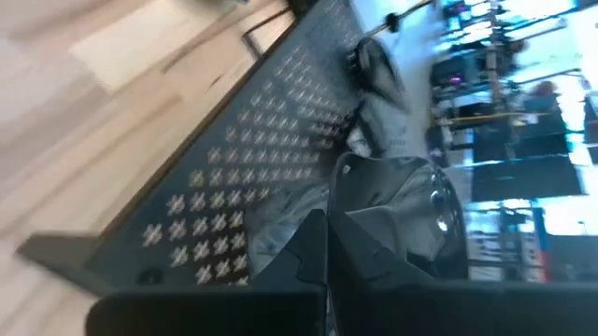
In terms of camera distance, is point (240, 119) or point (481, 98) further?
point (481, 98)

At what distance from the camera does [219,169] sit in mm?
147

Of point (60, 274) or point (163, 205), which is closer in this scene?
point (163, 205)

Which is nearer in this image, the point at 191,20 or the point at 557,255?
the point at 191,20

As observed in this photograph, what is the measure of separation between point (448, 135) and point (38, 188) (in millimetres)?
4273

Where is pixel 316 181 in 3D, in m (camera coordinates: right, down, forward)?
(0.014, 0.008, 0.210)

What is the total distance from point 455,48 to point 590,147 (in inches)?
77.81

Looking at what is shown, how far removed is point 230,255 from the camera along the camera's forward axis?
14.6 cm

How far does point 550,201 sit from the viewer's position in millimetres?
3094

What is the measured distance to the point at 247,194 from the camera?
0.159m

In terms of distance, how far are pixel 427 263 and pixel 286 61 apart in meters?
0.146

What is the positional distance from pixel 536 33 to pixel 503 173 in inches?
71.72

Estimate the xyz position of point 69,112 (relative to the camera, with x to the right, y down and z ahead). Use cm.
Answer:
(-16.3, -4.2, 21.7)

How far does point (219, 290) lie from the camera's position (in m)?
0.035

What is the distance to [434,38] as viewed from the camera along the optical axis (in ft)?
14.083

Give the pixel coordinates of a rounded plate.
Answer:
[402,210]

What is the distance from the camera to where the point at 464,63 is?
13.152 ft

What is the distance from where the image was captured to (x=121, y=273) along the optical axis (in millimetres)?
108
